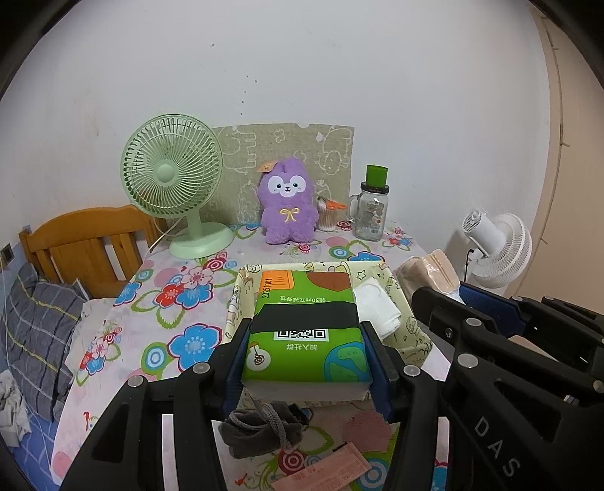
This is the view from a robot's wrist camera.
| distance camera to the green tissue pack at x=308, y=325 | 10.1 cm |
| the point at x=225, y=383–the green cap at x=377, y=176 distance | 52.6 cm |
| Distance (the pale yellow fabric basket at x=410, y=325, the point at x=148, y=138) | 49.6 cm |
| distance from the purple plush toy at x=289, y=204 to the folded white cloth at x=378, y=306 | 34.5 cm |
